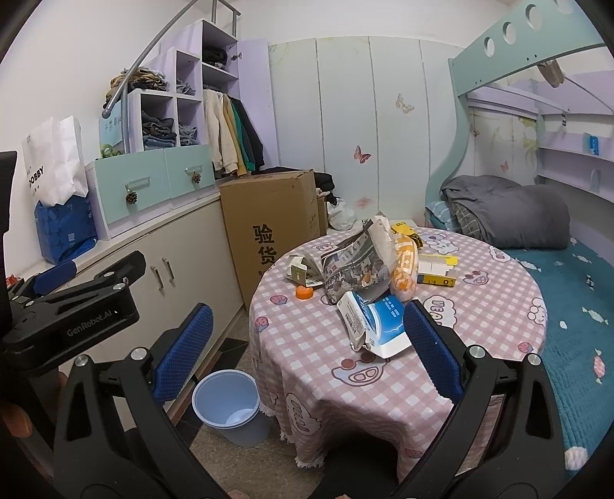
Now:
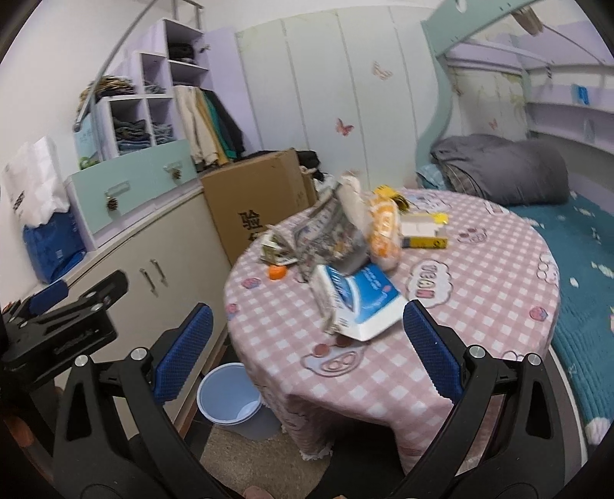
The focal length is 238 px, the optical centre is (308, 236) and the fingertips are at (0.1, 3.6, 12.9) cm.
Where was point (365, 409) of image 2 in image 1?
[386, 413]
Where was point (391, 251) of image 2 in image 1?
[410, 286]
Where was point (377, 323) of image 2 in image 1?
[396, 345]
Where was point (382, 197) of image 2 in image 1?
[404, 237]
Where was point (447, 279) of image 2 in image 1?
[453, 313]
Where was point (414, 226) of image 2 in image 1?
[429, 265]
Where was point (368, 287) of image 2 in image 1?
[388, 314]
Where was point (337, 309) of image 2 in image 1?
[367, 331]
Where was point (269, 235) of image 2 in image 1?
[300, 258]
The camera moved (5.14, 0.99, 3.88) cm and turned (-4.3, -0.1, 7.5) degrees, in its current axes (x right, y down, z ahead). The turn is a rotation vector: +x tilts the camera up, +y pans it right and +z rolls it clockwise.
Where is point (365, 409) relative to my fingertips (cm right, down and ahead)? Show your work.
In image 1: (386, 413)
Lens distortion: too large to triangulate
Depth ≈ 14.6 cm
Right of the camera ≈ 4.5 cm
Down from the camera ≈ 13.7 cm
Offset = (right, down, depth) - fingertips = (4.5, 13.7, 14.6) - (0.1, 3.6, 12.9) = (4.4, 10.1, 1.7) cm
Between the fingers? no
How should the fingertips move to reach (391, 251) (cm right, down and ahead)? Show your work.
In image 1: (410, 286)
Lens distortion: too large to triangulate
Depth ≈ 27.4 cm
Right of the camera ≈ 10.0 cm
Down from the camera ≈ 1.9 cm
Offset = (right, down, depth) - fingertips = (10.0, 1.9, 27.4) - (0.1, 3.6, 12.9) = (9.9, -1.7, 14.5) cm
Between the fingers? no
